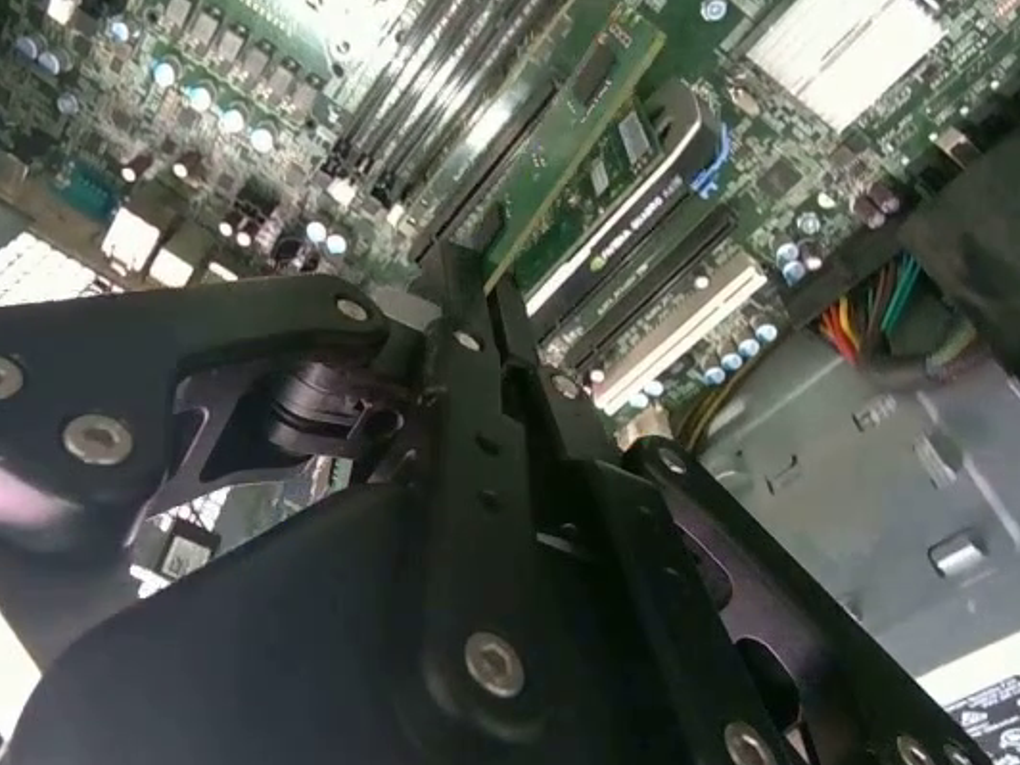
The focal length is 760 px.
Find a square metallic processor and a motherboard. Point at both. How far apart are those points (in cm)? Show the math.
Square metallic processor: at (857, 29), depth ≈ 23.3 cm
Motherboard: at (658, 92), depth ≈ 24.0 cm
Difference in the image plane ≈ 6.3 cm
Depth difference = 24.0 - 23.3 = 0.7 cm
Total distance = √(difference in the image plane² + depth difference²) = √(6.3² + 0.7²) = 6.3 cm
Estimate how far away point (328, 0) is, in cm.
25.6
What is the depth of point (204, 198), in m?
0.309
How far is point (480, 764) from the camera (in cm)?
6.1
